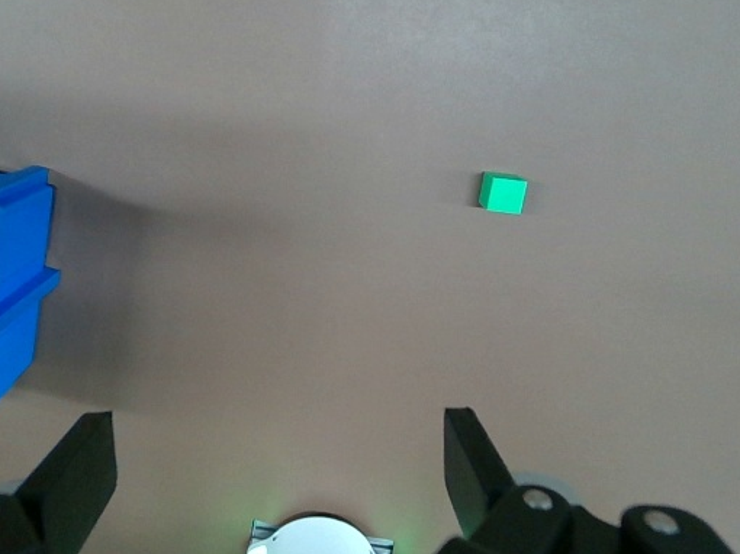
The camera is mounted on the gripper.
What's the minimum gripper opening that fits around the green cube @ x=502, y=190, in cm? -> About 4.4 cm
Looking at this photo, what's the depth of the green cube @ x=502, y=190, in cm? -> About 57.0 cm
